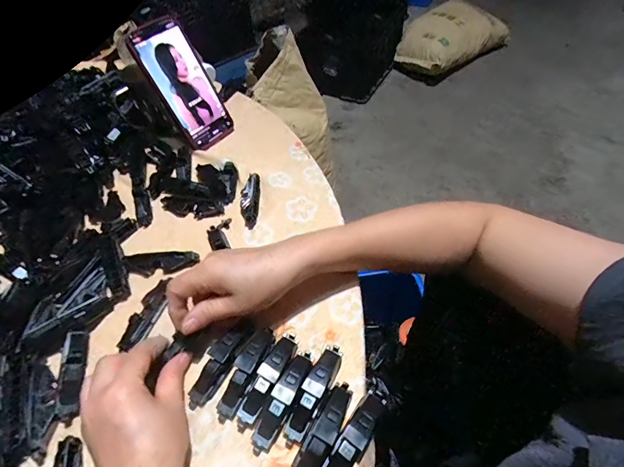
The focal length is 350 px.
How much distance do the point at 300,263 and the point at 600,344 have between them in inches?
8.43

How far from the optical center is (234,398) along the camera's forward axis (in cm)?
28.6

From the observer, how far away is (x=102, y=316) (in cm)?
34.9

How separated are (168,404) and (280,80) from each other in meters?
0.85

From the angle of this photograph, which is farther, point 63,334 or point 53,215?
point 53,215

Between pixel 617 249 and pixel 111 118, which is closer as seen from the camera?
pixel 617 249

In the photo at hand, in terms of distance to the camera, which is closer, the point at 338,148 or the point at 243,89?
the point at 243,89

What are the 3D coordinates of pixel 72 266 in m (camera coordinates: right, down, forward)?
(-0.253, 0.035, 0.370)

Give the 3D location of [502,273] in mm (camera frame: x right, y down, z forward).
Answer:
(176, 37, 329)

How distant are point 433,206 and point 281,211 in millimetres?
170

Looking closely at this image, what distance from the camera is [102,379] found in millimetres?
258

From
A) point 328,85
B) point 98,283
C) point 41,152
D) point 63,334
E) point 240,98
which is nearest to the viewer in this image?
point 63,334

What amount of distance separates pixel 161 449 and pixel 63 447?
9.7 centimetres

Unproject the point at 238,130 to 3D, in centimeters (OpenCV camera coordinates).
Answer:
(-10.7, -15.1, 51.8)

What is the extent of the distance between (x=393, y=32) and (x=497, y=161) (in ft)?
2.23

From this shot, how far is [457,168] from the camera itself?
1497mm

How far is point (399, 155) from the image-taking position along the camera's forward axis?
1557mm

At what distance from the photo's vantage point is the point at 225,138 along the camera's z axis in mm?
510

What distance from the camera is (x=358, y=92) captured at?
1.56 meters

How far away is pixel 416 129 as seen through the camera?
1.60 meters

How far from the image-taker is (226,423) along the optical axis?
11.21 inches

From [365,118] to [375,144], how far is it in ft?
0.42

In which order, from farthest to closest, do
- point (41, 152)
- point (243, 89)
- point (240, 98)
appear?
point (243, 89) > point (240, 98) > point (41, 152)
